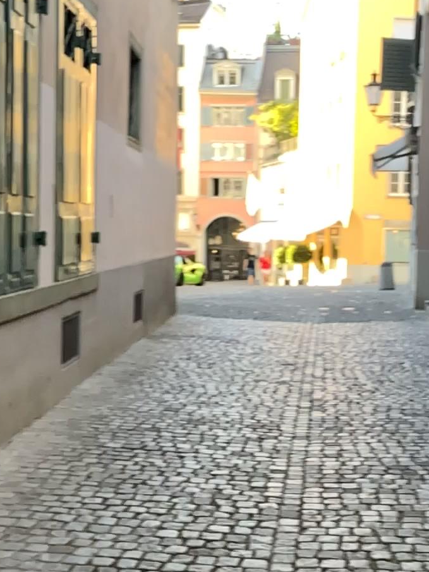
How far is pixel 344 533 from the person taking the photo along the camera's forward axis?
4.27m

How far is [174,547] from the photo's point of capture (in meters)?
4.10

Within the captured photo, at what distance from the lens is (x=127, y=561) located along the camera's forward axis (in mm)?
3931

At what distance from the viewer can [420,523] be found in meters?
4.35
